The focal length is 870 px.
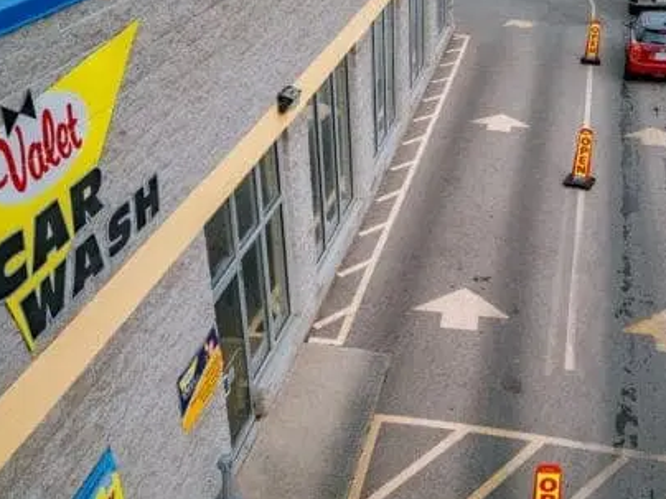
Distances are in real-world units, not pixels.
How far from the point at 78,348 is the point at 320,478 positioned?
4629 mm

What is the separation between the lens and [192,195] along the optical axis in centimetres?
848

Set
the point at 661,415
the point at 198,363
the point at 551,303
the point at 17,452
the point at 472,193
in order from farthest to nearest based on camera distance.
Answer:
the point at 472,193, the point at 551,303, the point at 661,415, the point at 198,363, the point at 17,452

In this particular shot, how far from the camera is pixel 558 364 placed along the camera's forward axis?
40.6 feet

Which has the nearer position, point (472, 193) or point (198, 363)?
point (198, 363)

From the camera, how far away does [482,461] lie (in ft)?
35.5

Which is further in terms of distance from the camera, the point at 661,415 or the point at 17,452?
the point at 661,415

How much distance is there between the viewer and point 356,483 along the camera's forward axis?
35.1 feet

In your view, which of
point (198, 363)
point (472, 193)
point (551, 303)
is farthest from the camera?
point (472, 193)

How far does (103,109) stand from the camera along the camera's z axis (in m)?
6.67

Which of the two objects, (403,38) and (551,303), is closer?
(551,303)

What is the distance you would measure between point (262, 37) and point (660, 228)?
30.0 feet

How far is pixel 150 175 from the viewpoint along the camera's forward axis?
7591 mm

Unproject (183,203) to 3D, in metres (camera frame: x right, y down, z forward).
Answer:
(-1.37, -0.43, 8.31)

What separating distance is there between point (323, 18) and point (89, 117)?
6617mm

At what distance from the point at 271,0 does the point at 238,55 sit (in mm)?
1257

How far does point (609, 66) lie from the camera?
77.9ft

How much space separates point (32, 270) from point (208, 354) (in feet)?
11.5

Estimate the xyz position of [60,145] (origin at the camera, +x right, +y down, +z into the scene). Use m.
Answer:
(-1.83, -0.70, 6.12)

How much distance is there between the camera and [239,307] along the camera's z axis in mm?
10795

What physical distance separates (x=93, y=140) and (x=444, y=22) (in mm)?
21007

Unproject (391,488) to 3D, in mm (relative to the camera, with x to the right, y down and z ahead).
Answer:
(720, 2904, 10550)

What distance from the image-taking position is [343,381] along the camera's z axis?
12140mm
